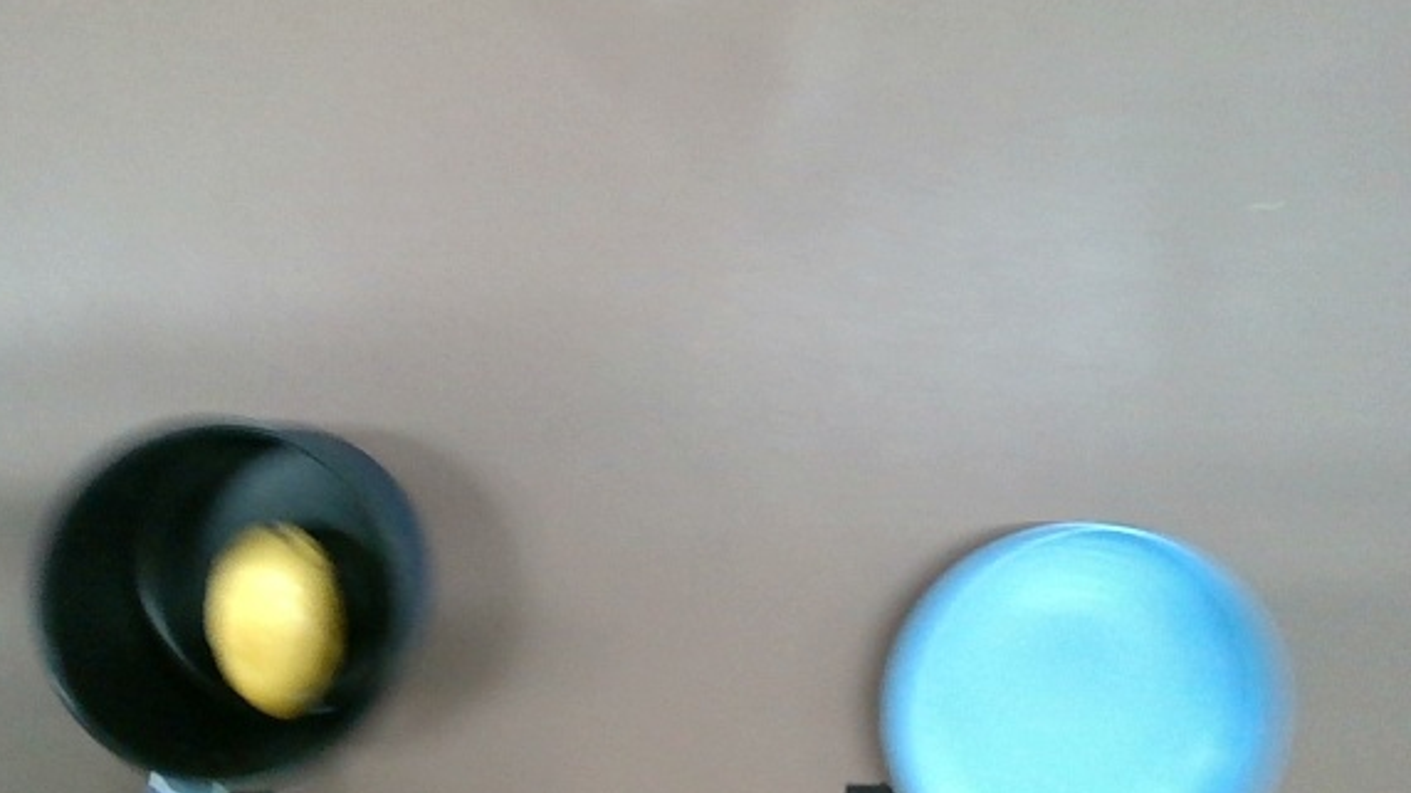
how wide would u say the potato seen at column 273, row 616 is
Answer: 6.6cm
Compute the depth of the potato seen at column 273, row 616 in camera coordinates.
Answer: 46.2cm
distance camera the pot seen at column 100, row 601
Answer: 46.5cm
